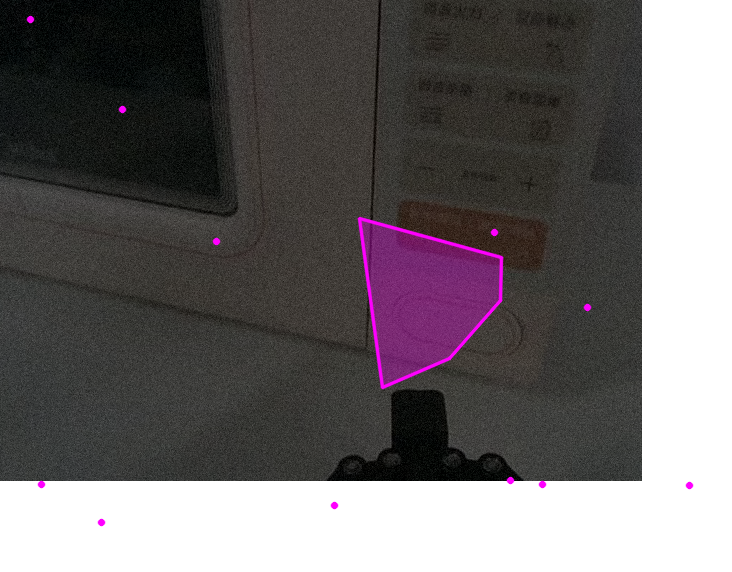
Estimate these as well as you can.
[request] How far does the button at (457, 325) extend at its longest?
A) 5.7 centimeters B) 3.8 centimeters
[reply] A
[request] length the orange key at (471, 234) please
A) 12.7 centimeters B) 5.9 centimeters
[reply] B
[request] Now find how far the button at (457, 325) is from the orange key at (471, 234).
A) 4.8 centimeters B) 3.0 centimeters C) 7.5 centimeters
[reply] A
